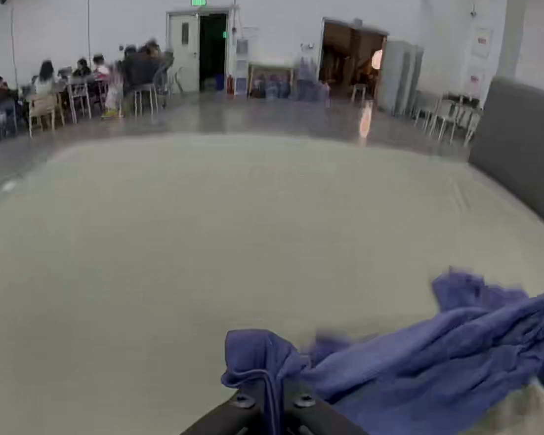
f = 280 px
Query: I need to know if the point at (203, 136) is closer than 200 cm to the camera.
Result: yes
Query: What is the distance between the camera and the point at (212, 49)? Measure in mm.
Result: I'd estimate 5989 mm.
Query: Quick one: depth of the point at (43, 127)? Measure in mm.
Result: About 3925 mm.
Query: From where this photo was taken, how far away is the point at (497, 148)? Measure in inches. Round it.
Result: 41 in, roughly.
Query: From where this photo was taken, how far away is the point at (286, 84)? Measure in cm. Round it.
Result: Approximately 585 cm.
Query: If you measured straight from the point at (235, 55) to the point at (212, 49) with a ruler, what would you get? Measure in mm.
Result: approx 696 mm
